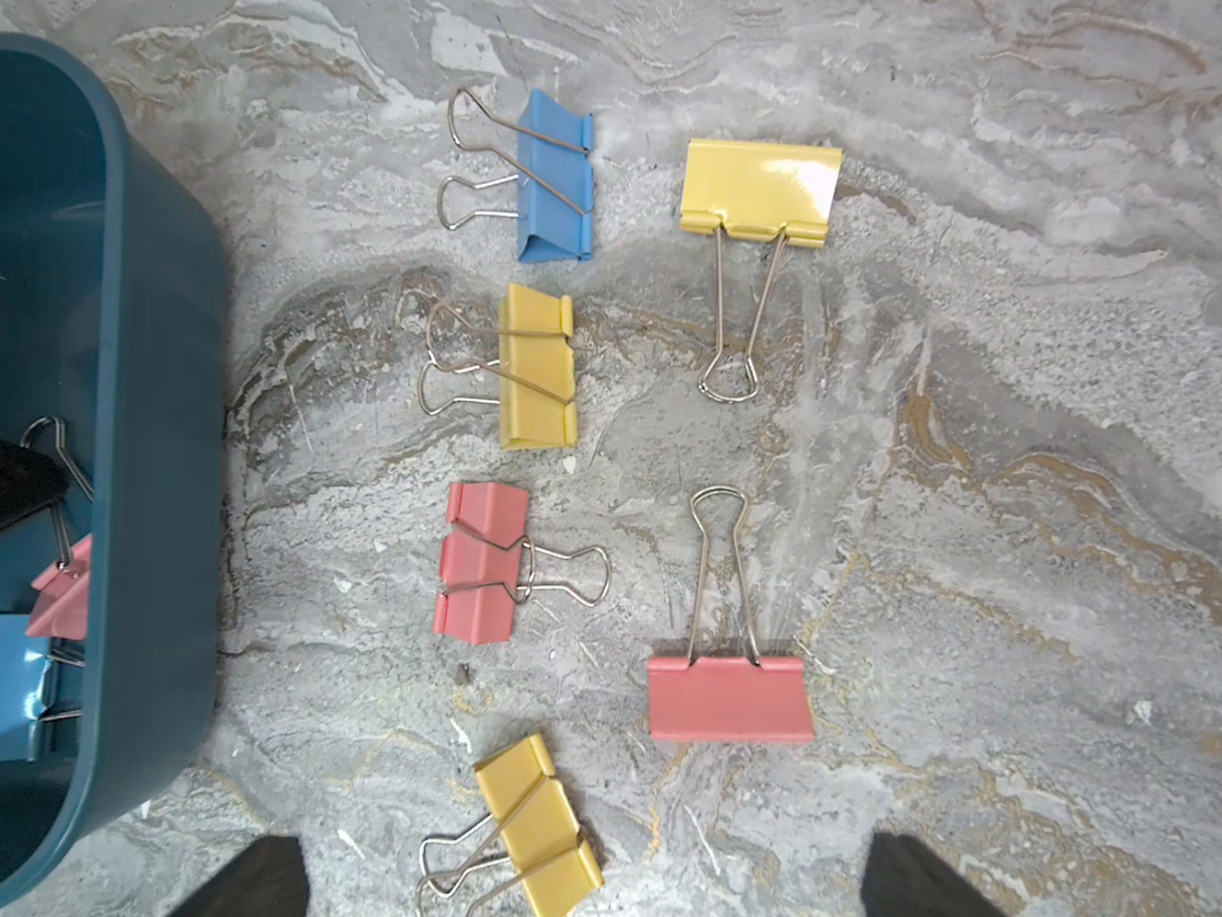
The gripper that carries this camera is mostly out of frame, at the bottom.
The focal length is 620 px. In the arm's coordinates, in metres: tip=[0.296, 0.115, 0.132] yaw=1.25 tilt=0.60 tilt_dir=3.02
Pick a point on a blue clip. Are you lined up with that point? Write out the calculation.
Blue clip: at (0, 687)
Spot straight below the gripper: (641, 717)
Offset right in the picture ≈ -0.236 m
Offset up in the picture ≈ 0.007 m
Picture right, in the arm's axes = (cos(yaw), sin(yaw)) = (cos(1.25), sin(1.25)) = (0.315, 0.949)
Picture up, in the arm's axes = (-sin(yaw), cos(yaw)) = (-0.949, 0.315)
Move = offset right * picture right + offset up * picture up = -0.236 * (0.315, 0.949) + 0.007 * (-0.949, 0.315) = (-0.081, -0.222) m
Goal = tip + move = (0.296, 0.115) + (-0.081, -0.222) = (0.215, -0.107) m
Distance to move = sqrt((-0.081)^2 + (-0.222)^2) = 0.236 m
Lined up (within 0.02 m)? 0.236 >= 0.02, so no
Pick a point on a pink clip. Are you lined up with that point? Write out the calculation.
Pink clip: at (62, 592)
Spot straight below the gripper: (641, 717)
Offset right in the picture ≈ -0.214 m
Offset up in the picture ≈ 0.039 m
Picture right, in the arm's axes = (cos(yaw), sin(yaw)) = (cos(1.25), sin(1.25)) = (0.315, 0.949)
Picture up, in the arm's axes = (-sin(yaw), cos(yaw)) = (-0.949, 0.315)
Move = offset right * picture right + offset up * picture up = -0.214 * (0.315, 0.949) + 0.039 * (-0.949, 0.315) = (-0.104, -0.191) m
Goal = tip + move = (0.296, 0.115) + (-0.104, -0.191) = (0.192, -0.076) m
Distance to move = sqrt((-0.104)^2 + (-0.191)^2) = 0.217 m
Lined up (within 0.02 m)? 0.217 >= 0.02, so no
